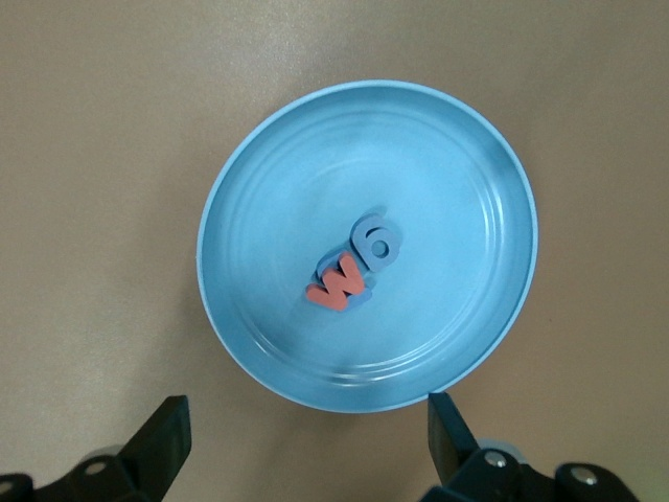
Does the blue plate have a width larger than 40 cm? no
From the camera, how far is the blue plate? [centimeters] 26.8
